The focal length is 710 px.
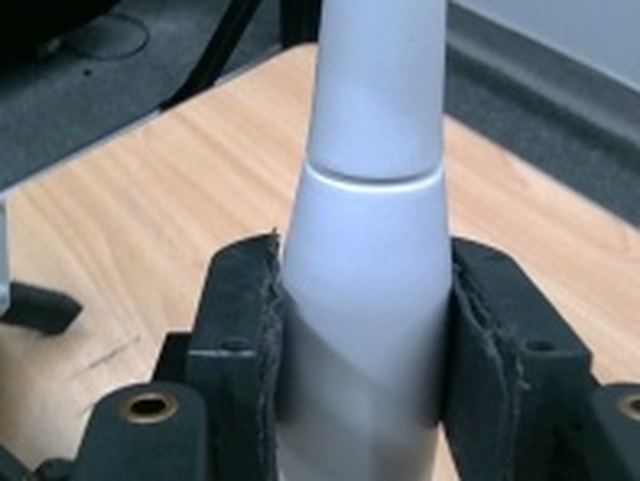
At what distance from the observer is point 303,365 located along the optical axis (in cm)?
9.0

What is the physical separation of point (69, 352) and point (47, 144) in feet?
3.578

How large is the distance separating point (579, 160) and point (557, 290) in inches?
40.64

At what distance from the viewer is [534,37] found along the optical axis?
1479 mm

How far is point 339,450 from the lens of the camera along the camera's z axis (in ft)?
0.304

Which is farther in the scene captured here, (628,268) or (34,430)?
(628,268)

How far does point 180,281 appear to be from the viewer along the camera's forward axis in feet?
1.286

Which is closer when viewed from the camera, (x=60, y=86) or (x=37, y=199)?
(x=37, y=199)

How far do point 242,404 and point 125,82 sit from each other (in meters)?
1.504

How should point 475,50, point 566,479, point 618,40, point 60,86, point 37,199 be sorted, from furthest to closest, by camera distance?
point 475,50 → point 60,86 → point 618,40 → point 37,199 → point 566,479

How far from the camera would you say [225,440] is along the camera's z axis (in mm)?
76

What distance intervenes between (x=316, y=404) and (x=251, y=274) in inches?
0.74

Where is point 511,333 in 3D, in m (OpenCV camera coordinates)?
(0.021, 0.010, 0.079)

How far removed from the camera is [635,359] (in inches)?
14.28

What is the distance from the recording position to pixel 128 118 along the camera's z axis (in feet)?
4.601

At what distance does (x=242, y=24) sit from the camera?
139.3 cm

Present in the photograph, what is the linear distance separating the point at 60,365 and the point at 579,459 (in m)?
0.325

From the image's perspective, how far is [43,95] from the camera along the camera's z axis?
1.446m

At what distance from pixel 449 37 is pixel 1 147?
0.984 m

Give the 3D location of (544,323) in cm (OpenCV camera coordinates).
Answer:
(2.5, 0.9, 8.0)

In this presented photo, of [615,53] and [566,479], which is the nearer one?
[566,479]

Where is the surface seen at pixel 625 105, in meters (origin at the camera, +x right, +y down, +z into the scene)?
(0.598, -0.264, 1.407)

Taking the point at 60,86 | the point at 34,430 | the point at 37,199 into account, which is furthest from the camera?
the point at 60,86
